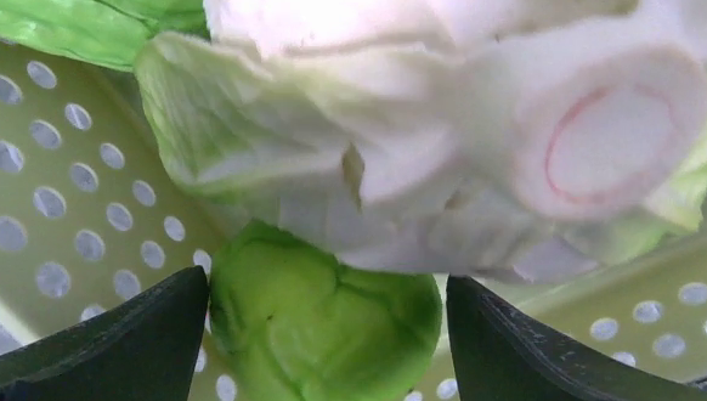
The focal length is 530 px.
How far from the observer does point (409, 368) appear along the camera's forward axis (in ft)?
0.435

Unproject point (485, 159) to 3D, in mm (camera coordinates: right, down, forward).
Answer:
(21, -6, 84)

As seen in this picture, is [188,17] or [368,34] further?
[188,17]

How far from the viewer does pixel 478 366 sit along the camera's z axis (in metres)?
0.110

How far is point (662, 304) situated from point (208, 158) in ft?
0.509

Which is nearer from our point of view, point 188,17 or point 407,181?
point 407,181

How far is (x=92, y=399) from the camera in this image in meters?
0.080

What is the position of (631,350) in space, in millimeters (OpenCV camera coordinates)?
(90, 49, 168)

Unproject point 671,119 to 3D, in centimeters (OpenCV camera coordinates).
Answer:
(5.0, -1.3, 8.2)

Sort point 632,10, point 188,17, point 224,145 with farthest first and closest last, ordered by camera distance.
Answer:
point 188,17 > point 224,145 > point 632,10

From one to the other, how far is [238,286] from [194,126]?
4.8 cm

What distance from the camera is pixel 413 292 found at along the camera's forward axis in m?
0.129

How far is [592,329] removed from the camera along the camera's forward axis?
0.591ft

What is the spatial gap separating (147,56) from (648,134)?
0.289 feet

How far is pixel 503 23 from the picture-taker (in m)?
0.077

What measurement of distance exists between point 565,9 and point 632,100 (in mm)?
17

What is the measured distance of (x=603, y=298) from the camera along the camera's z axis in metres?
0.186

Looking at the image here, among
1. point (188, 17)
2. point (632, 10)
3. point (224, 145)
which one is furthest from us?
point (188, 17)

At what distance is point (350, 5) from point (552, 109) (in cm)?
3.4

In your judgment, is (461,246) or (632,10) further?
(461,246)

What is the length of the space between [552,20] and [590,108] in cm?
1.4

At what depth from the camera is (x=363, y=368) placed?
0.127 meters

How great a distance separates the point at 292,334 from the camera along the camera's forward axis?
125mm
